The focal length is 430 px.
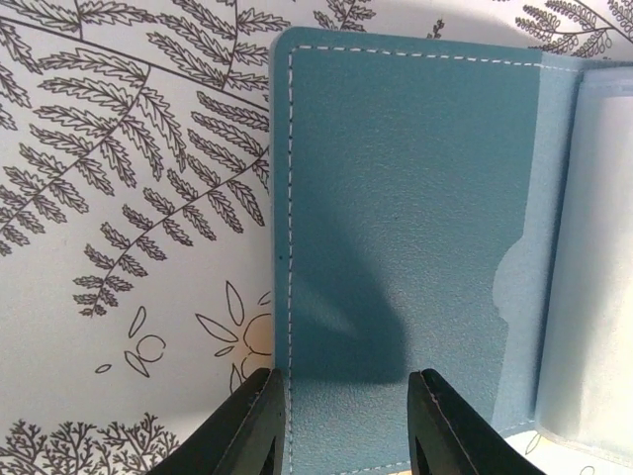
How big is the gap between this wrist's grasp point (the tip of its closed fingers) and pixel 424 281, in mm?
30

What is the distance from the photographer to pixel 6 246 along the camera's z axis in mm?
80

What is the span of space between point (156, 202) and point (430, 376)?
64 mm

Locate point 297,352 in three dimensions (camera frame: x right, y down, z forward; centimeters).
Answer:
(-0.4, 2.5, 9.5)

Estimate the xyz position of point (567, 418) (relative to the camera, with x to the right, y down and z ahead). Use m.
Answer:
(0.070, 0.050, 0.114)

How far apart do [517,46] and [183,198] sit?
8.2cm

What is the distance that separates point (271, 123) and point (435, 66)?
0.119 feet

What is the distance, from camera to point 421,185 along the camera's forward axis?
9.2 cm

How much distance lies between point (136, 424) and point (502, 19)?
121mm

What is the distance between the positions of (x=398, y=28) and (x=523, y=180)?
0.045 metres

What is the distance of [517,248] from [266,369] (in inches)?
2.60

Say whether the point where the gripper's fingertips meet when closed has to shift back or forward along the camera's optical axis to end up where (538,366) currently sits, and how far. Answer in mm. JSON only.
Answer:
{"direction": "forward", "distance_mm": 20}

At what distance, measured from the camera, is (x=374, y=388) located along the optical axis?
10.2 cm

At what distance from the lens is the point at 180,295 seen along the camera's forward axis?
0.296ft

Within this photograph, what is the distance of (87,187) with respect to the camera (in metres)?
0.081

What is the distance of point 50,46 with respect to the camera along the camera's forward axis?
7.5 centimetres

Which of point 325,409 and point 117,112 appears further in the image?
point 325,409

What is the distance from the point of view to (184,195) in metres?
0.086

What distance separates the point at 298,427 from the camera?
10.0cm

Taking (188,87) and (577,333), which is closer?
(188,87)

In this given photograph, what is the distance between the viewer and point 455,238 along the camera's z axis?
0.318 feet

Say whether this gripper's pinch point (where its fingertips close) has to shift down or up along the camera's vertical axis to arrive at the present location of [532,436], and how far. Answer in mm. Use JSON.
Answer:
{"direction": "down", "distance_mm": 26}

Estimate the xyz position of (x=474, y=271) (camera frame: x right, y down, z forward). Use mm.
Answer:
(38, 8, 101)

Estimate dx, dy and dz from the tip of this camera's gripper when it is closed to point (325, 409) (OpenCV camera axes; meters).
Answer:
(-0.005, 0.006, 0.005)
